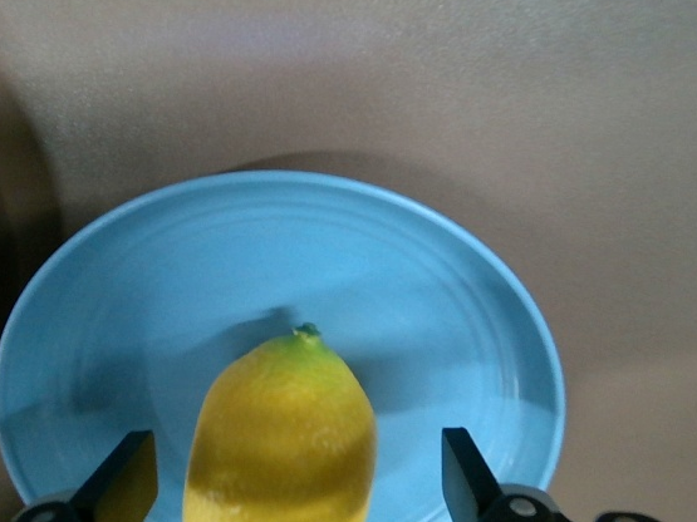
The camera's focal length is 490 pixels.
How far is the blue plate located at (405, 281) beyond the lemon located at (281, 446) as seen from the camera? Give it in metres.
0.029 m behind.
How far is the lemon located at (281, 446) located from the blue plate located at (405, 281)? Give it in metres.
That's roughly 0.066 m.
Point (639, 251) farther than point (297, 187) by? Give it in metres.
Around 0.030 m, I think.
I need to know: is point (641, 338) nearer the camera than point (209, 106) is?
No.
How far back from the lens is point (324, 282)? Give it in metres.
Maybe 0.169 m.
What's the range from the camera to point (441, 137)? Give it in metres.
0.159 m or so.
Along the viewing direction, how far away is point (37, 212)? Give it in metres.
Roughly 0.163 m from the viewpoint.
